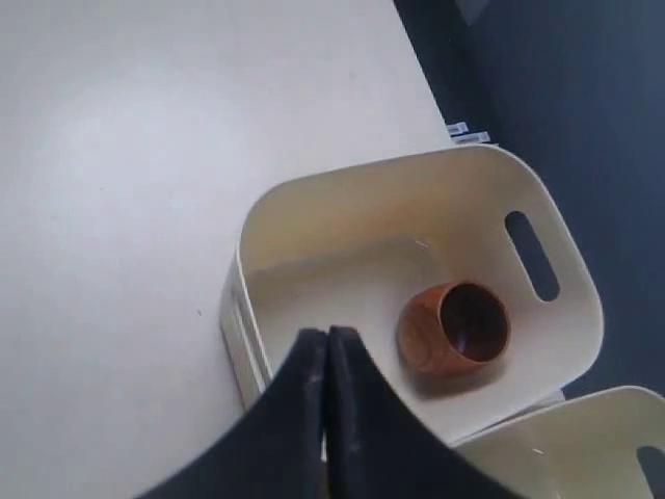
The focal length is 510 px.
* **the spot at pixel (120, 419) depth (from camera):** 0.37 m.
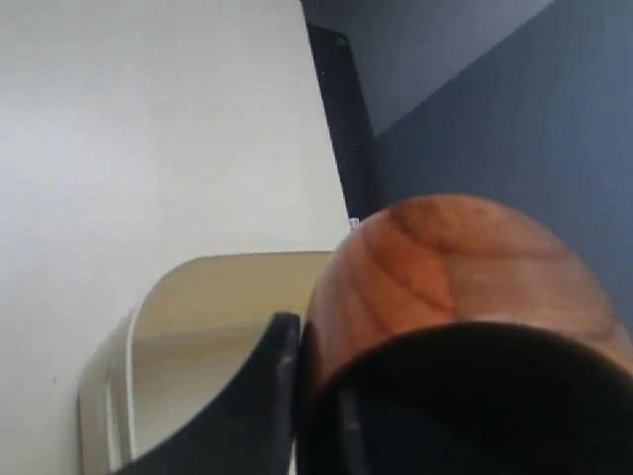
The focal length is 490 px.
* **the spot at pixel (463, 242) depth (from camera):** 0.09 m.
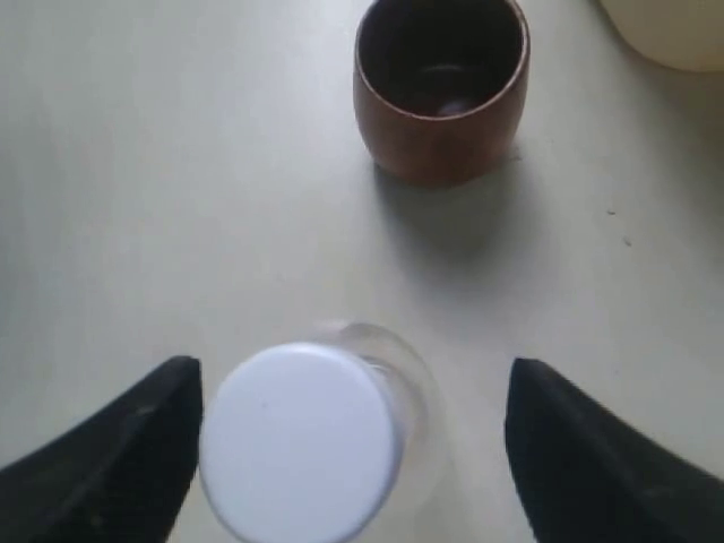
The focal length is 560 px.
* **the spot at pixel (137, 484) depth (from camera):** 0.09 m.
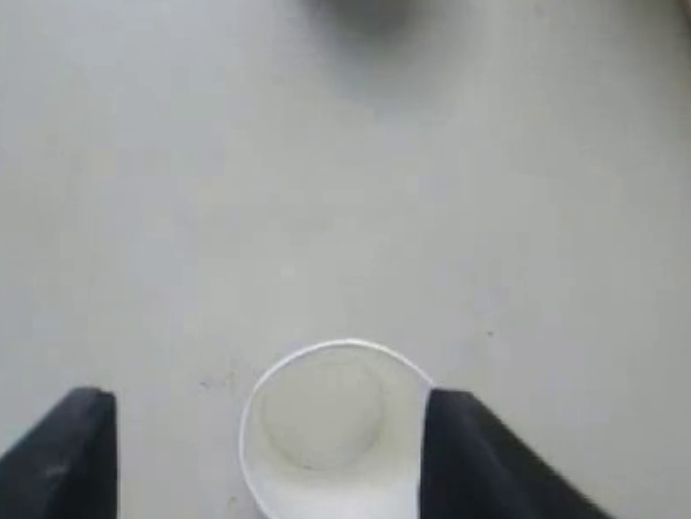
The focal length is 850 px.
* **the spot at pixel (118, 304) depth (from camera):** 0.37 m.
